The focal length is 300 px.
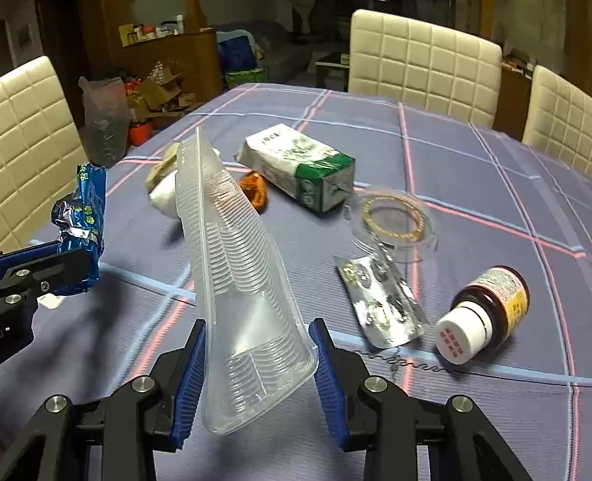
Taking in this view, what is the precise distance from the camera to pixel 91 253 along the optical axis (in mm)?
135

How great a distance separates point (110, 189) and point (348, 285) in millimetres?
271

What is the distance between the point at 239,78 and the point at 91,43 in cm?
147.4

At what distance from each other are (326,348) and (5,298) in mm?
120

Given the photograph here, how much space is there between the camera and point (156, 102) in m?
1.956

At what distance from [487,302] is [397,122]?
0.378 m

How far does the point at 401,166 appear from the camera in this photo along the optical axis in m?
0.327

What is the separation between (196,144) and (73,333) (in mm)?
152

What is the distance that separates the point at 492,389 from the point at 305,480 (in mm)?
125

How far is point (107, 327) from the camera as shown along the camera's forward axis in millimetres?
161

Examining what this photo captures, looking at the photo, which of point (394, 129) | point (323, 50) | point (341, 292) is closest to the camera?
point (341, 292)

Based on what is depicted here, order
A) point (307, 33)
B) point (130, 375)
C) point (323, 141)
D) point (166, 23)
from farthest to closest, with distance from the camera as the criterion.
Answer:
point (307, 33) > point (166, 23) > point (323, 141) > point (130, 375)

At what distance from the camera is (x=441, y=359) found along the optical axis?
0.516 feet

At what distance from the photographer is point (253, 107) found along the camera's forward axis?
0.461 m

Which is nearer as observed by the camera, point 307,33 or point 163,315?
point 163,315

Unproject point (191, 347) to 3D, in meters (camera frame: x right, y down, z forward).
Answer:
(-0.035, 0.036, 0.091)

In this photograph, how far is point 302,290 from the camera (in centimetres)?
19.3

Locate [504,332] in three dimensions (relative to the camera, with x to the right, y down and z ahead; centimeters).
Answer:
(12.2, 5.0, 13.5)

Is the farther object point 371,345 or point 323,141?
point 323,141

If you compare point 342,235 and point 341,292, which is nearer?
point 341,292

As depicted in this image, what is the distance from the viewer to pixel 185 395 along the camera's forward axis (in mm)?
72

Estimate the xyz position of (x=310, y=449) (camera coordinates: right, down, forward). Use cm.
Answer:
(1.0, 10.1, 11.9)

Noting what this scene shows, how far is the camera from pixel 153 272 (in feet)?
0.648
